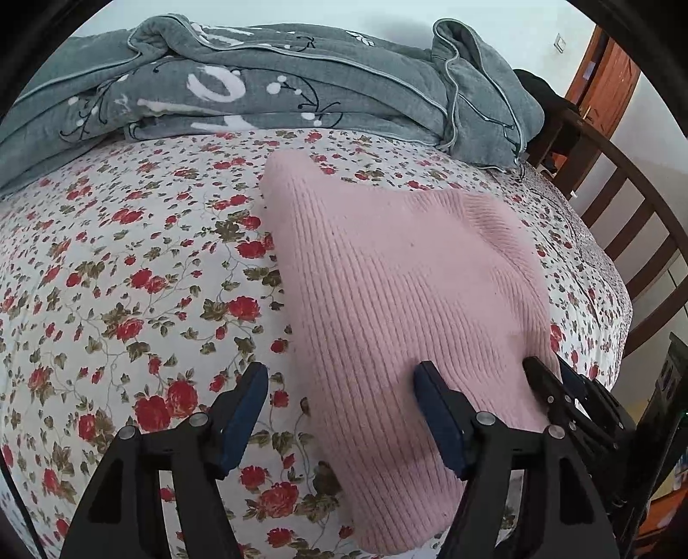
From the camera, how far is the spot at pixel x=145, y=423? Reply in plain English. Maybe 0.105 m.
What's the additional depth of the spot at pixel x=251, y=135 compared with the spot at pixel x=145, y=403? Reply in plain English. By about 0.226 m.
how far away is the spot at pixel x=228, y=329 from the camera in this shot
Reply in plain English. The spot at pixel x=228, y=329 sits about 0.156 m away.
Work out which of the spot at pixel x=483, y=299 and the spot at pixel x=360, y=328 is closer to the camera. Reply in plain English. The closer one is the spot at pixel x=360, y=328.
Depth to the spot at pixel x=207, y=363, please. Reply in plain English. About 0.139 m from the camera.
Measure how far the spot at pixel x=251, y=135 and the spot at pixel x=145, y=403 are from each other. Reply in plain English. My estimate is 0.386 m.
